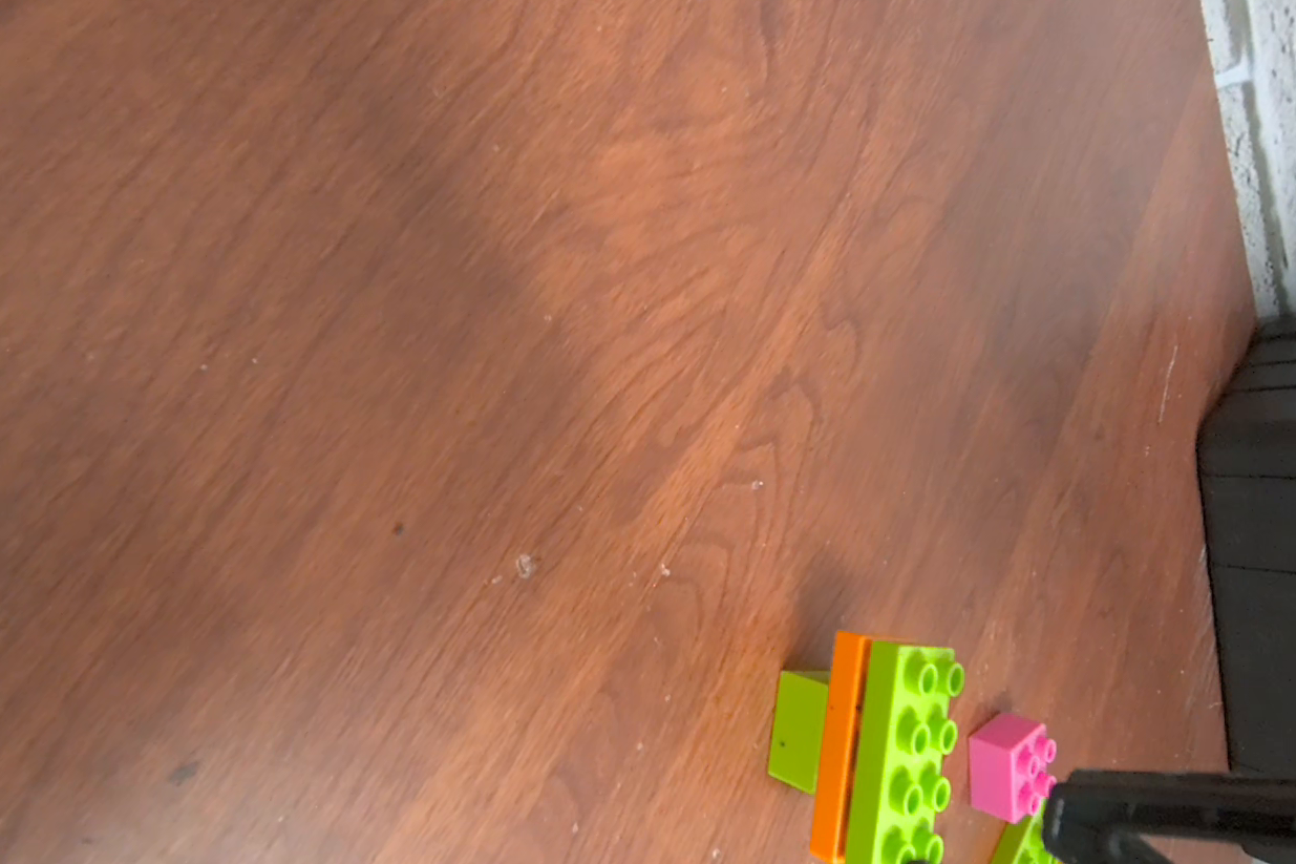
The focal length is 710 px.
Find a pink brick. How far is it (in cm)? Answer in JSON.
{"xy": [1012, 751], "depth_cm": 29.3}
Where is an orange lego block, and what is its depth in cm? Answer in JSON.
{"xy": [850, 646], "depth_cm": 21.3}
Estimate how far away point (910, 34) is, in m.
0.254
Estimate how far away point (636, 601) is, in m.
0.193
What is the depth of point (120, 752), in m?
0.125
